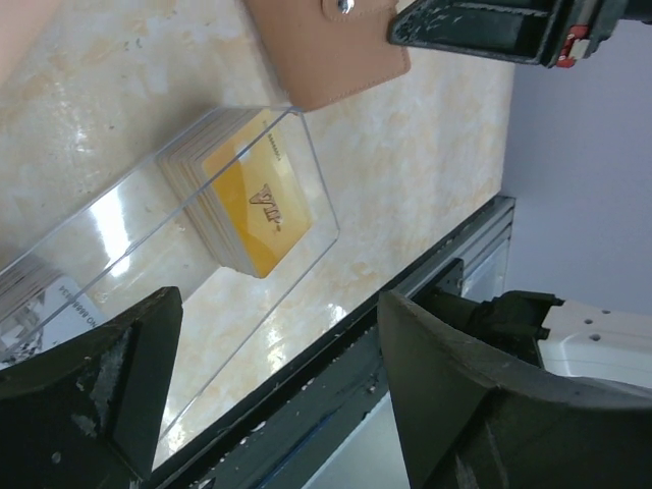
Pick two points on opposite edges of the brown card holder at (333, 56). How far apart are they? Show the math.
True span ≈ 8.5 cm
Edges: (268, 55), (408, 55)
Span in pixels = 408 − 268 = 140 px
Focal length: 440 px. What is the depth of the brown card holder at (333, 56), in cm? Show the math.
Depth = focal length × true span ÷ span in pixels = 440 × 8.5 ÷ 140 = 26.7 cm
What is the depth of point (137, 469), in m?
0.106
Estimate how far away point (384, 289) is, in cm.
48.6
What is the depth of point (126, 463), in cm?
9.9
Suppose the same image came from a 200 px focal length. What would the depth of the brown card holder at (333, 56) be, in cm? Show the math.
Depth = focal length × true span ÷ span in pixels = 200 × 8.5 ÷ 140 = 12.1 cm
